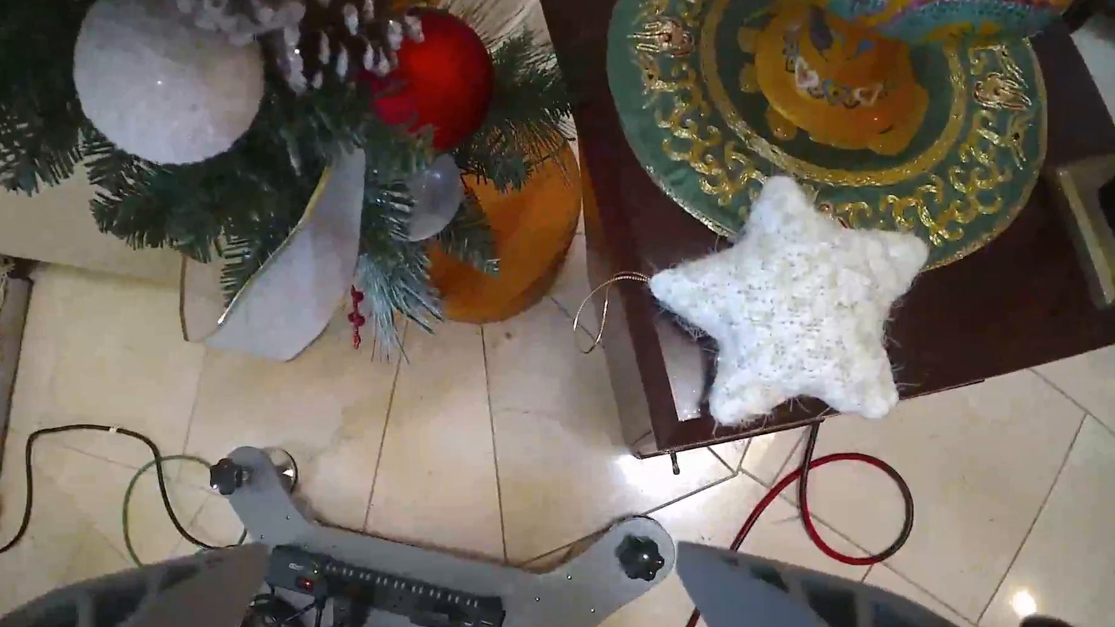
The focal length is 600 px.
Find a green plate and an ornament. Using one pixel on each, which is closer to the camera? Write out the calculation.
Green plate: at (694, 5), depth ≈ 32.8 cm
Ornament: at (171, 95), depth ≈ 19.2 cm
Comparison: 19.2 < 32.8
Answer: ornament
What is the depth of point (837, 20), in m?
0.251
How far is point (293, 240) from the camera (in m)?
0.311
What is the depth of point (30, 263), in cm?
132.2
